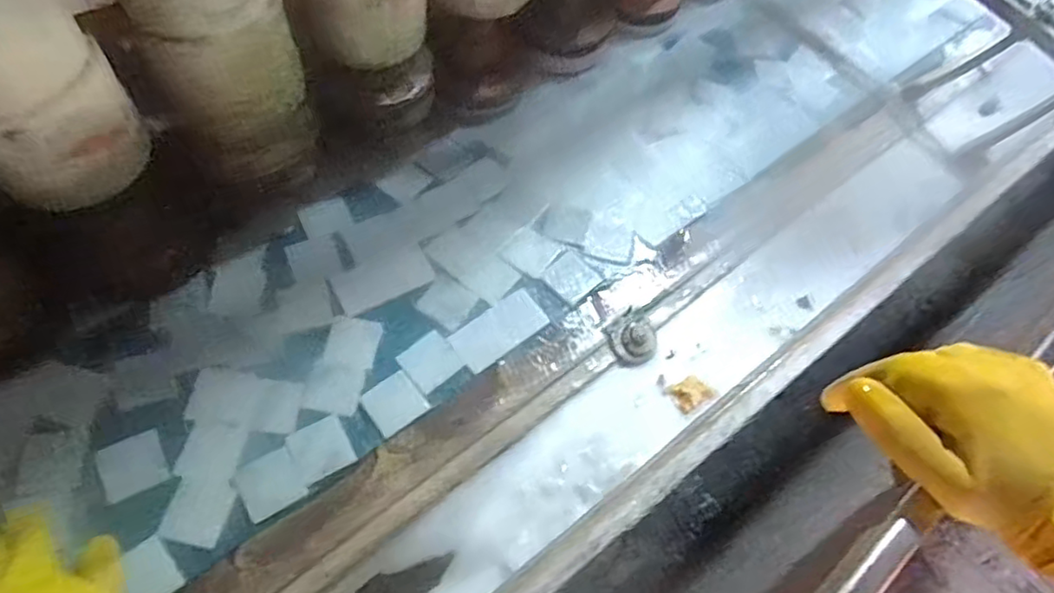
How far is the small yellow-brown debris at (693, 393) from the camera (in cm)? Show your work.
Edges: (677, 408), (710, 386)
Physical span ≈ 3.9 cm
Span in pixels = √((710 - 677)² + (408 - 386)²) = 40 px
Focal length ≈ 640 px
Distance from the camera = focal length × physical span / span in pixels = 640 × 3.9 / 40 = 62.4 cm
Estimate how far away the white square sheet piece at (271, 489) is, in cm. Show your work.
Edges: (241, 498), (298, 470)
Physical span ≈ 5.4 cm
Span in pixels = √((298 - 241)² + (498 - 470)²) = 64 px
Distance from the camera = focal length × physical span / span in pixels = 640 × 5.4 / 64 = 54.0 cm
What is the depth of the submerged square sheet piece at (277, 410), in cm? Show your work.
Edges: (283, 380), (271, 433)
Physical span ≈ 4.7 cm
Span in pixels = √((283 - 271)² + (433 - 380)²) = 54 px
Distance from the camera = focal length × physical span / span in pixels = 640 × 4.7 / 54 = 55.7 cm
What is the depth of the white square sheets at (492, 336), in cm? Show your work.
Edges: (460, 358), (537, 304)
Physical span ≈ 9.1 cm
Span in pixels = √((537 - 460)² + (358 - 304)²) = 94 px
Distance from the camera = focal length × physical span / span in pixels = 640 × 9.1 / 94 = 62.0 cm
